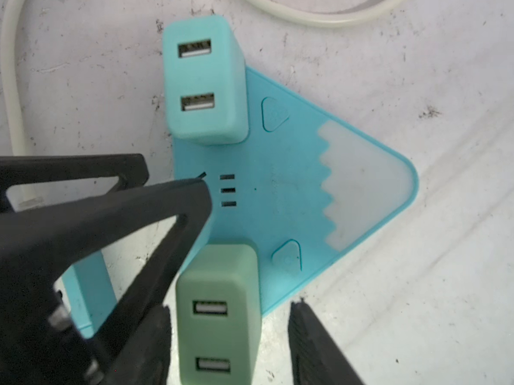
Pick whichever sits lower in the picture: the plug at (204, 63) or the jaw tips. In the picture, the jaw tips appear lower than the plug at (204, 63).
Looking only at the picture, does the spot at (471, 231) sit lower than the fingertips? No.
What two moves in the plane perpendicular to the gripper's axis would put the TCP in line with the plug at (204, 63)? It's 0.006 meters to the left and 0.068 meters up in the gripper's frame.
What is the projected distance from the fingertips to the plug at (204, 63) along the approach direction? The plug at (204, 63): 0.043 meters.
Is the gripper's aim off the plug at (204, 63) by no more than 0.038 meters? No.
